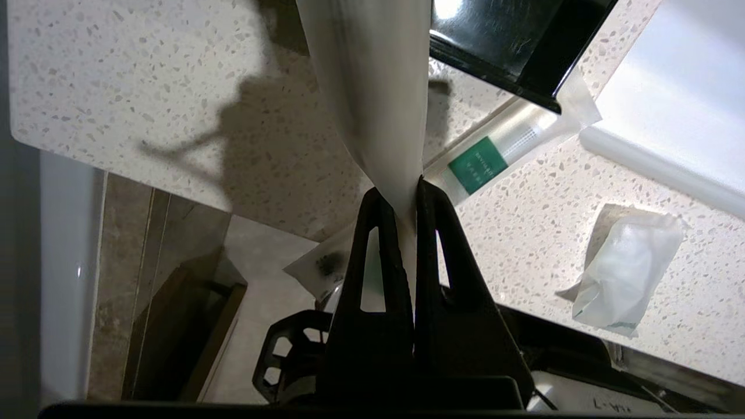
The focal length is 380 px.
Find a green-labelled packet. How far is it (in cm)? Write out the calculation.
Position in the image: (495, 157)
Opposite edges: (458, 180), (497, 151)
Apparent span = √((497 − 458)² + (180 − 151)²) = 49 px
True span ≈ 2.8 cm
Distance from the camera = focal length × true span ÷ apparent span = 380 × 2.8 ÷ 49 = 21.7 cm
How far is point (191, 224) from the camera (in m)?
0.801
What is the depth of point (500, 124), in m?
0.225
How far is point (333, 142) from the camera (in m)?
0.231
